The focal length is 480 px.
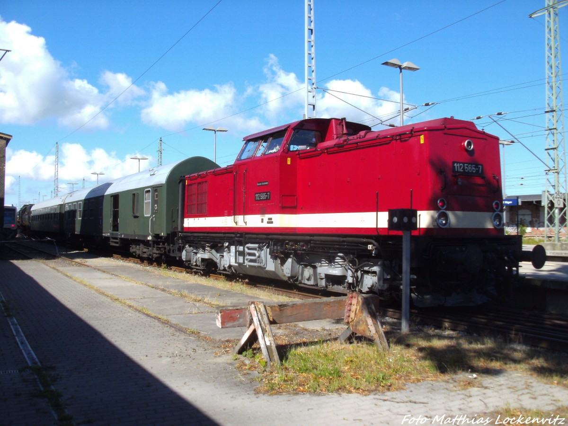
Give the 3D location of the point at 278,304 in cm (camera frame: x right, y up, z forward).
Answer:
(-7, -117, 619)

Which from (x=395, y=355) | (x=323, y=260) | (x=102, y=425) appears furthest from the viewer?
(x=323, y=260)

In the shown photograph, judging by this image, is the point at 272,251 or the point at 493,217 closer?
the point at 493,217

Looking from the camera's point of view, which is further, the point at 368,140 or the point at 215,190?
the point at 215,190

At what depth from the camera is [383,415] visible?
4.30 meters

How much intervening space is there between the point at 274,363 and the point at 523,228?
35.8 m

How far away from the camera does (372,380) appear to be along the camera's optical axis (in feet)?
16.9

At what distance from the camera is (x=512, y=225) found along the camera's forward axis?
42625 millimetres

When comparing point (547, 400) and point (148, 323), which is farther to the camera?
point (148, 323)

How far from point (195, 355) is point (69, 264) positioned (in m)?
15.3

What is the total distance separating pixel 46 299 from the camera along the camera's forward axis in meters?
10.5

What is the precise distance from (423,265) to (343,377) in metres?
3.69

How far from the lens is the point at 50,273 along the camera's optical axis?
15750mm

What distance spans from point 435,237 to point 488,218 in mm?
1479

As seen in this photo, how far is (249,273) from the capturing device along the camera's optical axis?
1312 cm

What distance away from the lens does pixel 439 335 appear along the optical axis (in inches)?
293

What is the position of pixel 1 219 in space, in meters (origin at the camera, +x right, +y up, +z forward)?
(-14.86, -0.36, 25.41)

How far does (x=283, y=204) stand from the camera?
11188 mm

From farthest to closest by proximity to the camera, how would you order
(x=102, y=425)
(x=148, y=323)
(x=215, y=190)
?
(x=215, y=190) → (x=148, y=323) → (x=102, y=425)

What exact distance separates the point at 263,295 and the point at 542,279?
6.00 m

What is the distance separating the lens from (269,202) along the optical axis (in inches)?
452

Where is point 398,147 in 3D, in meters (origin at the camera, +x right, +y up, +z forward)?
(2.10, 1.21, 8.90)

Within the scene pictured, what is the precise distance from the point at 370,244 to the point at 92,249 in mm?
25926
